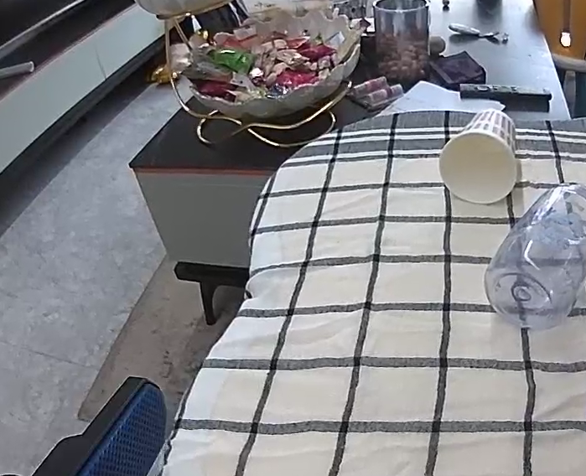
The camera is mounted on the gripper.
* **spatial distance the surface at (345, 173) to the surface at (46, 15) (m):** 1.91
* **distance the surface at (570, 428) to the surface at (219, 297) (m):** 0.87
* **front-most of the surface at (46, 15), the surface at (570, 428):** surface at (570, 428)
* **farther target (the surface at (219, 297), the surface at (130, 187)):** surface at (130, 187)
* **depth to the surface at (57, 238) (m):** 1.41
* **the surface at (93, 7) depth (m):** 2.00
* **est. distance the surface at (130, 187) to the surface at (57, 238) (m):** 0.28
